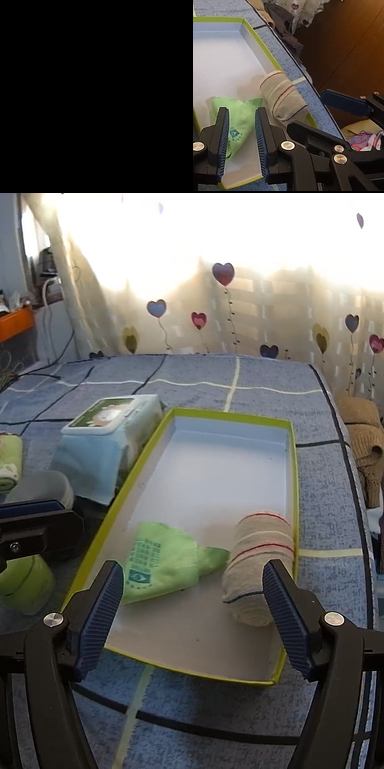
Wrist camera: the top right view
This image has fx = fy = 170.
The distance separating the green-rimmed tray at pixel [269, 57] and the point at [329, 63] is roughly eighty-one centimetres.
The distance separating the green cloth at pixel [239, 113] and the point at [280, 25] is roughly seventy centimetres.
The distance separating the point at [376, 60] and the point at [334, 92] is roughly eighty centimetres.
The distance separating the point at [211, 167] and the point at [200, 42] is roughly twenty-seven centimetres.
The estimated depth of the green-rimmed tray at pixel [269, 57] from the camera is thirty centimetres.
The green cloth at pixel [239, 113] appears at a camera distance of twenty-two centimetres.
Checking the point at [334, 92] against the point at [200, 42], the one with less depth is the point at [334, 92].
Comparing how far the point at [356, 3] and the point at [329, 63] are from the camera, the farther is the point at [329, 63].
